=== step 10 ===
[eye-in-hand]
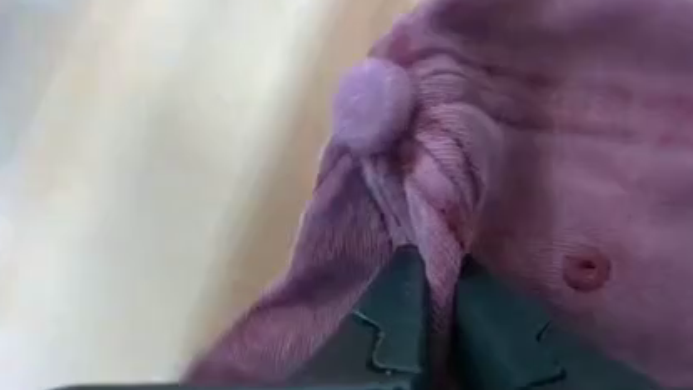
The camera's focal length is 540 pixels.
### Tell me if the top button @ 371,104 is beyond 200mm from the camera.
no

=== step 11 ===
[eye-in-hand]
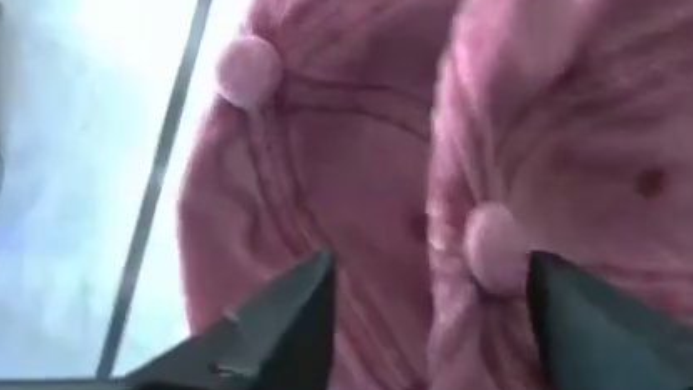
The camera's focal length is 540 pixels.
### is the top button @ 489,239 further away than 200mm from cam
no

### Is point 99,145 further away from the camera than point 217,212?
yes

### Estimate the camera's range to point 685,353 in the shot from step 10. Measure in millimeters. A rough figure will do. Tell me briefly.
Depth: 123mm.

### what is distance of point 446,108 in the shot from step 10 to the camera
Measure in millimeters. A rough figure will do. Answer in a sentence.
It's 116mm away.

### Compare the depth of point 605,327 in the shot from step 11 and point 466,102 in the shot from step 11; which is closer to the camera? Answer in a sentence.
The nearer one is point 605,327 in the shot from step 11.

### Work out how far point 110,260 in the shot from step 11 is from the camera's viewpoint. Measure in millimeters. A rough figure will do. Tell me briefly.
About 1872mm from the camera.

